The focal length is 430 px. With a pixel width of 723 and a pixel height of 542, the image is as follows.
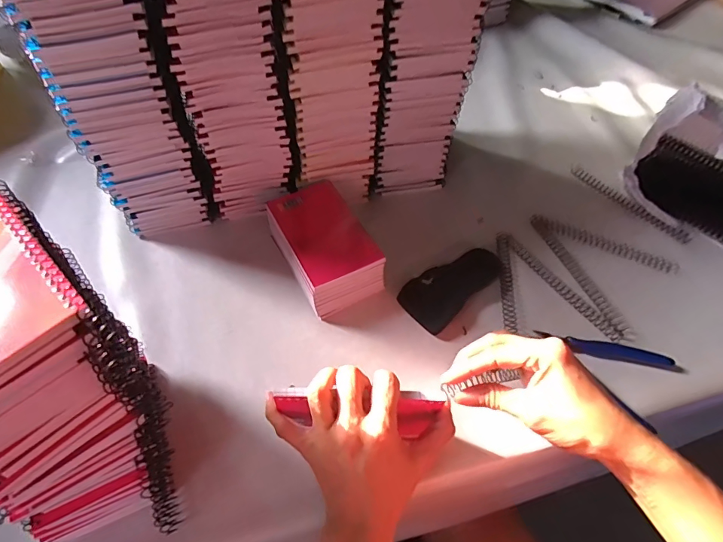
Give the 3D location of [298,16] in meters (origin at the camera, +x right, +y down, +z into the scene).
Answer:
(-0.055, -0.219, 0.363)

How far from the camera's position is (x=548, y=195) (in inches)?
22.20

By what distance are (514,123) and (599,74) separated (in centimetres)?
20.0

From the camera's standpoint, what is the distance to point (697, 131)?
0.55 m

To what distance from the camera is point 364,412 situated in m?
0.31

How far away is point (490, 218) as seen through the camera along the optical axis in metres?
0.54

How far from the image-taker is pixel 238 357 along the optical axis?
41.8 cm

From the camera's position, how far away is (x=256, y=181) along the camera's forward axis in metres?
0.49

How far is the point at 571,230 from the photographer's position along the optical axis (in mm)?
520

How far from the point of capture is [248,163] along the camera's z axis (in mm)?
471

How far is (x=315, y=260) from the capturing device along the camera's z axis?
1.396 ft

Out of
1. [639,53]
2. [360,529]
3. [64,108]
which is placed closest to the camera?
[360,529]

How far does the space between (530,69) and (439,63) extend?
369mm

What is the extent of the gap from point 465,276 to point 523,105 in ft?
1.17

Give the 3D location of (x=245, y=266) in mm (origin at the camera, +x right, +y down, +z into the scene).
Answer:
(-135, -5, 485)

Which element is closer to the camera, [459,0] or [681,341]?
[459,0]

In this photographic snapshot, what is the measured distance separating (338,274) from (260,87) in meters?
0.20

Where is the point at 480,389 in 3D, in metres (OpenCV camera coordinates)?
(0.088, 0.089, 0.327)

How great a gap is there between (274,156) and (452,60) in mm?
208

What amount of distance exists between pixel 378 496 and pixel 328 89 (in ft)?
1.20

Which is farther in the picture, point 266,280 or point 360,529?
point 266,280

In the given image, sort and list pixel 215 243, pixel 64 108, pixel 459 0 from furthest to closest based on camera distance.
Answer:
pixel 215 243 → pixel 459 0 → pixel 64 108

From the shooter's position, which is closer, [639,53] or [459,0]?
[459,0]
